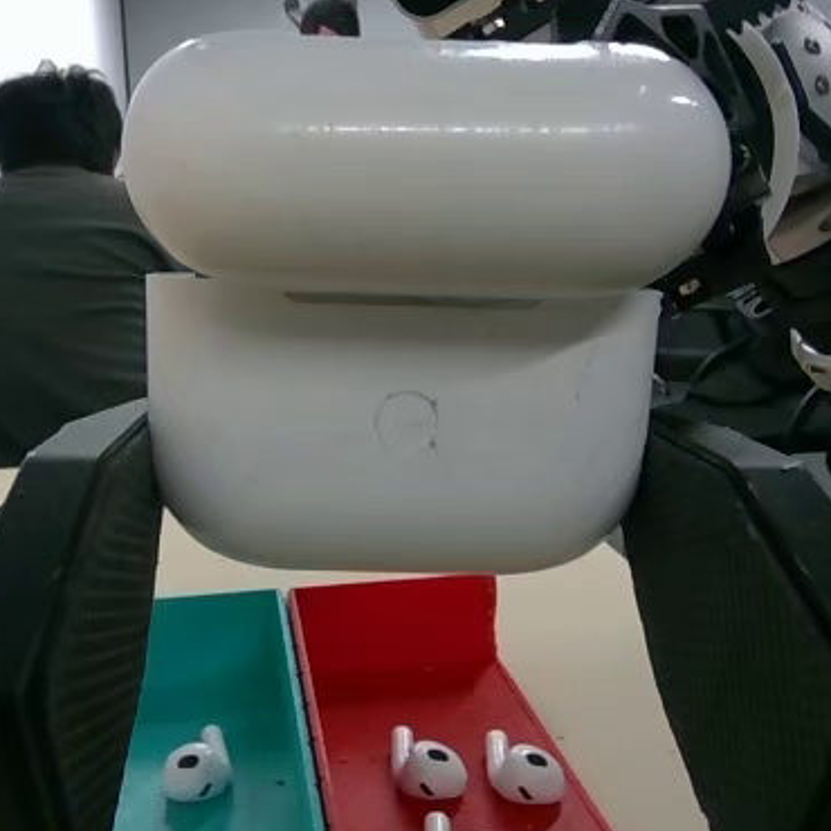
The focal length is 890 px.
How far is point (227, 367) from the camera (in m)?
0.088
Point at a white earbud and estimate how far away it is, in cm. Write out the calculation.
Location: (427, 771)
Endpoints: (391, 763), (463, 763)
Apparent size = 463 - 391 = 72 px
Actual size ~ 2.3 cm
Distance from the camera = focal length * actual size / apparent size = 890 * 2.3 / 72 = 28.4 cm
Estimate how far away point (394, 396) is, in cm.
8.7
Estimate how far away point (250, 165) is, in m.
0.074
